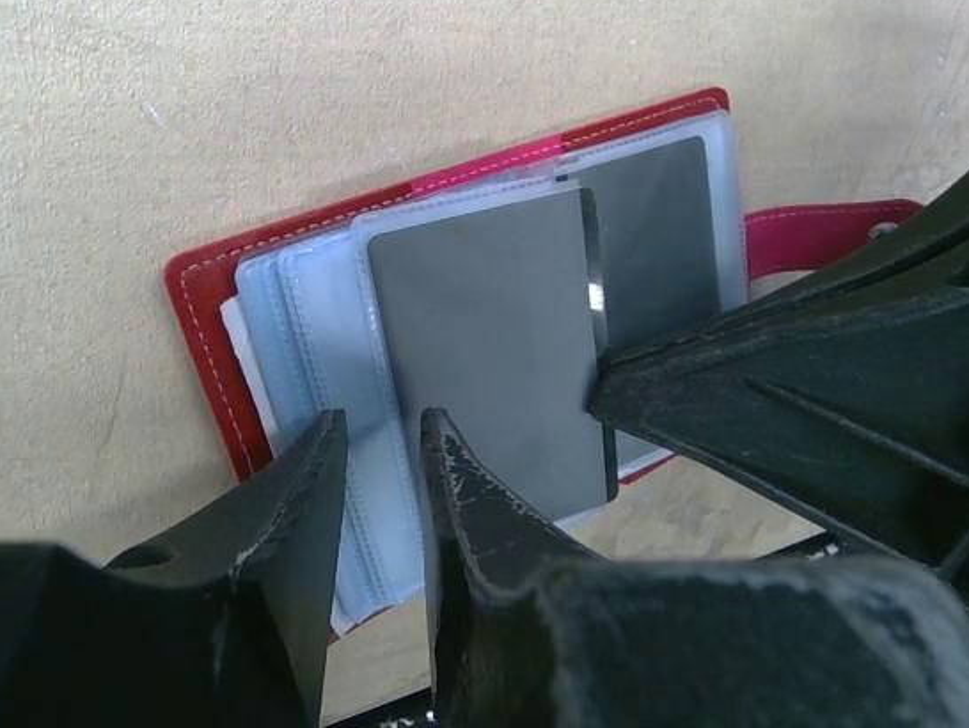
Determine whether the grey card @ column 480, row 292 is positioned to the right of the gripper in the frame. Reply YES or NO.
YES
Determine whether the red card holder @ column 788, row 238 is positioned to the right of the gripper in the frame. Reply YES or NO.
YES
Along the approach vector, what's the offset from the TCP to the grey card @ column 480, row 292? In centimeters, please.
2.9
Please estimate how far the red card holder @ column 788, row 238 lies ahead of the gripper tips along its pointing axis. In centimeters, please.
7.7
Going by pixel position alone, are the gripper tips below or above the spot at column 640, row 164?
below
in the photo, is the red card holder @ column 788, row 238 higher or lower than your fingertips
higher
